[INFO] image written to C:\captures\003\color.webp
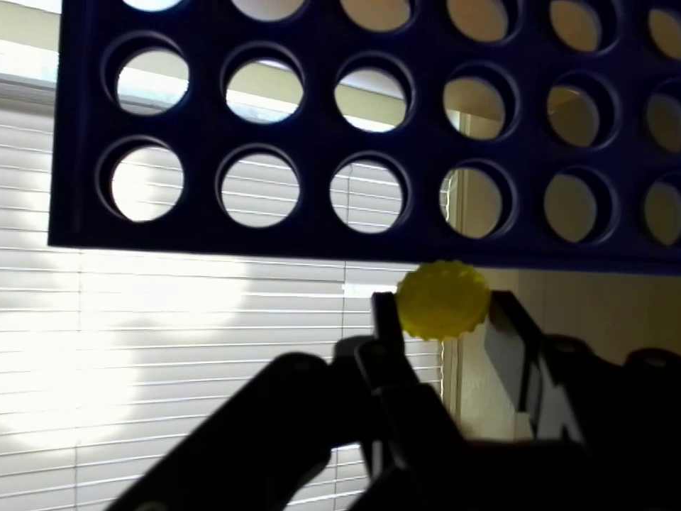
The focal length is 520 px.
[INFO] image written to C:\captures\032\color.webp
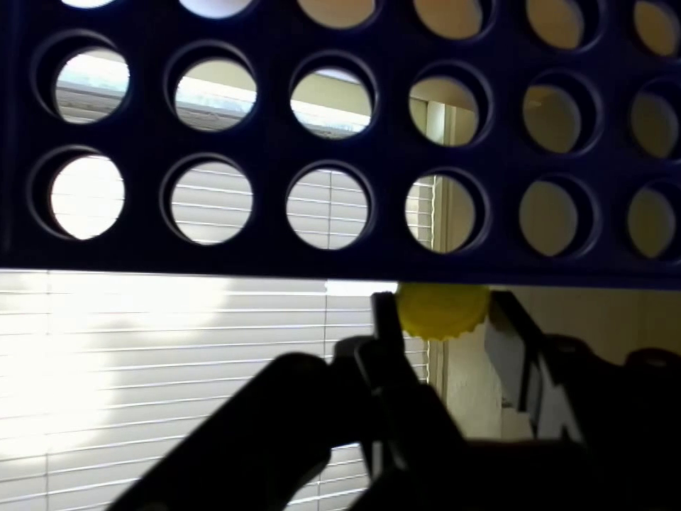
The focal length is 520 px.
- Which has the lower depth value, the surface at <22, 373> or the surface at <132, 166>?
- the surface at <132, 166>
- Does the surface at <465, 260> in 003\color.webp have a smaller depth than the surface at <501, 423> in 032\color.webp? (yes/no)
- yes
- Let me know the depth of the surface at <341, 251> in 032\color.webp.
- 6.0 inches
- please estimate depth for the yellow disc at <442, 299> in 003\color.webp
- 6.3 inches
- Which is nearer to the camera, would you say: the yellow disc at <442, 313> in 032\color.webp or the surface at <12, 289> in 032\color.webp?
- the yellow disc at <442, 313> in 032\color.webp
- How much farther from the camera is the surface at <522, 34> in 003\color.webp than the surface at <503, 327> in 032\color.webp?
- 1.0 inches
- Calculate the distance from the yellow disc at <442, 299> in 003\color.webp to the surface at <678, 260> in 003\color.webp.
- 3.4 inches
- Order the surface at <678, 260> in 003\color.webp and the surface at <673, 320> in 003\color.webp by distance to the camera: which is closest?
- the surface at <678, 260> in 003\color.webp
